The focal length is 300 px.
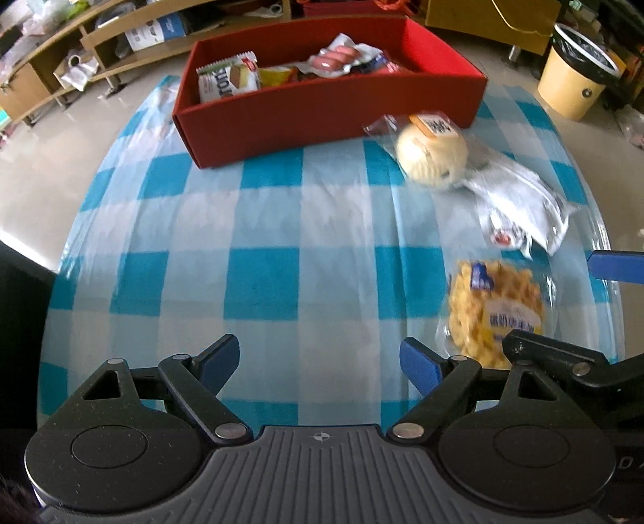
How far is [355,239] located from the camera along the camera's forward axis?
219 mm

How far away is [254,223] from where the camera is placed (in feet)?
0.746

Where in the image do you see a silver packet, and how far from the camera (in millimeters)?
(519, 205), 188 millimeters

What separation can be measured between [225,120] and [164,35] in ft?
2.968

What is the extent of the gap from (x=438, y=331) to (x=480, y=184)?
12.2 centimetres

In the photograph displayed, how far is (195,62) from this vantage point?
239 millimetres

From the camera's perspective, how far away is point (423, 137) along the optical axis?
19.5 cm

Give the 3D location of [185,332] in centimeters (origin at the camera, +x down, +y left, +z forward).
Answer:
(4.3, 9.8, 19.9)

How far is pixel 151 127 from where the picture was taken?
28.6 cm

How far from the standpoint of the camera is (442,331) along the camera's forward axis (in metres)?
0.194

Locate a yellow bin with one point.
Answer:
[580, 81]

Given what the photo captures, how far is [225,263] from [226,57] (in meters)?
0.269

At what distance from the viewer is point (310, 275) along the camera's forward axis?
211 mm

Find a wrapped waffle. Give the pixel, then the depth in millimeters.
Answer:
(495, 310), 168 millimeters

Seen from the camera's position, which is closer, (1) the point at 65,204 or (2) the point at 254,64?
(2) the point at 254,64

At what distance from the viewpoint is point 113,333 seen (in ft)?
0.655

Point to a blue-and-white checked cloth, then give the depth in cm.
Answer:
[262, 225], 22.6 cm

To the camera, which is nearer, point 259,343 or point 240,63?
point 259,343

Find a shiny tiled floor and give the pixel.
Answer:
(48, 169)

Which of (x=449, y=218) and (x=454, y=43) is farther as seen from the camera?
(x=454, y=43)

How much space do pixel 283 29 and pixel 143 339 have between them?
0.362 metres

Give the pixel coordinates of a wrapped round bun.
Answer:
(433, 155)

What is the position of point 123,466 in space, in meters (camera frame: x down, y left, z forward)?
(0.039, 0.040, 0.041)
